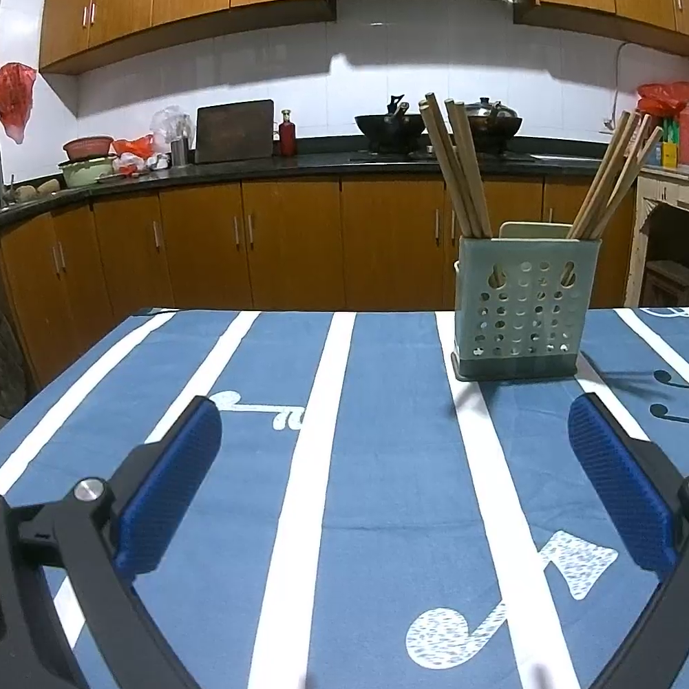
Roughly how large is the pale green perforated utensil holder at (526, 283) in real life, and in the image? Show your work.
Physical span ≈ 16.0 cm
Opposite edges: (521, 378), (530, 222)
Span in the image = sqrt((530 - 521)^2 + (378 - 222)^2) = 156 px
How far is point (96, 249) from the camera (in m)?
1.563
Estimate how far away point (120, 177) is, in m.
1.690
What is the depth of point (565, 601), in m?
0.174
